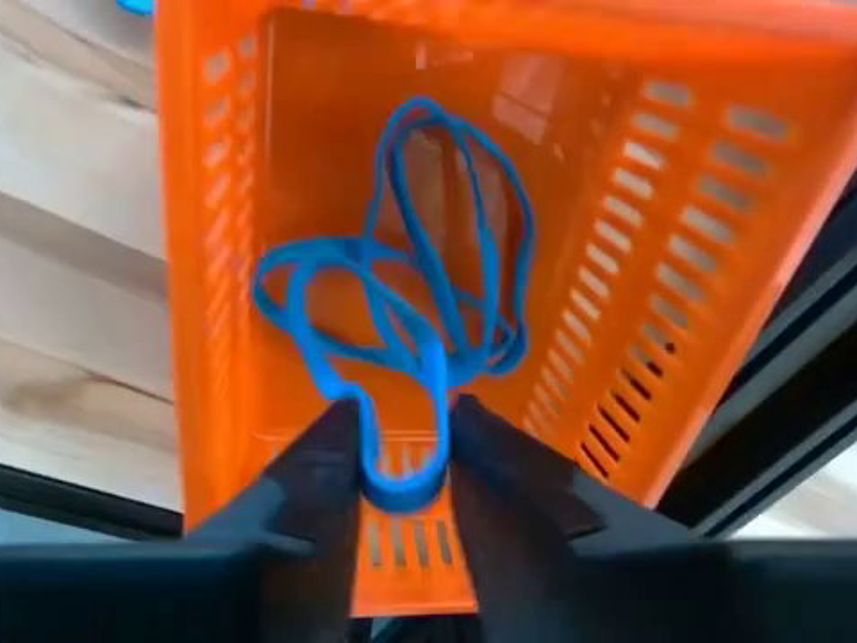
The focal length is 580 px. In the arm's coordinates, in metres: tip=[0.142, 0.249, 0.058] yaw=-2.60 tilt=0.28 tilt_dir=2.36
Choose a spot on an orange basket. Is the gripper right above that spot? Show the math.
Orange basket: pixel (666, 268)
Where the gripper would land: (380, 260)
Gap right in the image ≈ 0.063 m
Gap up in the image ≈ 0.012 m
Image right, in the arm's axes = (cos(yaw), sin(yaw)) = (cos(-2.60), sin(-2.60)) = (-0.857, -0.516)
Image up, in the arm's axes = (-sin(yaw), cos(yaw)) = (0.516, -0.857)
Move = gap right · image right + gap up · image up = 0.063 · (-0.857, -0.516) + 0.012 · (0.516, -0.857) = (-0.048, -0.043) m
New position = tip + move = (0.142, 0.249) + (-0.048, -0.043) = (0.094, 0.206) m
Distance to move = √((-0.048)² + (-0.043)²) = 0.064 m
Lined up (within 0.02 m)? 0.064 ≥ 0.02, so no
